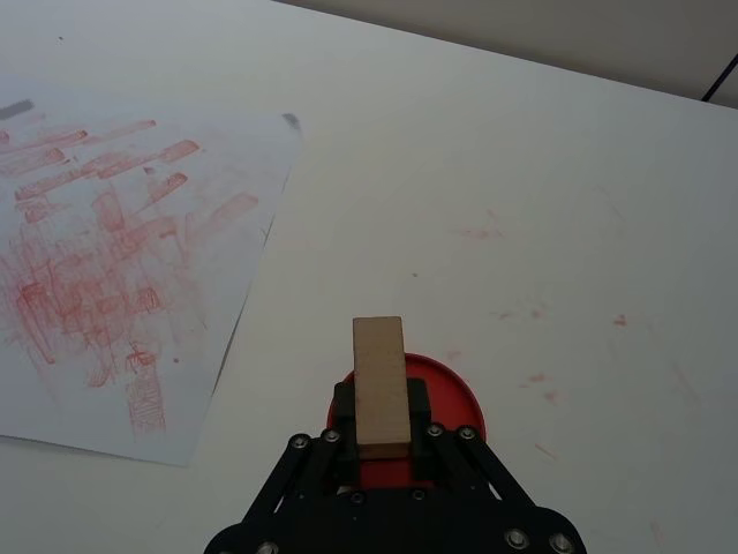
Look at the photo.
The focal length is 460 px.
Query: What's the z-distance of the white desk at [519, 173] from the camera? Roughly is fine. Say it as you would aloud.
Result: Twenty-eight centimetres.
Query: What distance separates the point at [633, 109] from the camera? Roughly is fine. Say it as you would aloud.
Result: Thirty centimetres.
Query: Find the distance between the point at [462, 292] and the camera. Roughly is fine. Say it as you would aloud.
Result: Twenty-five centimetres.
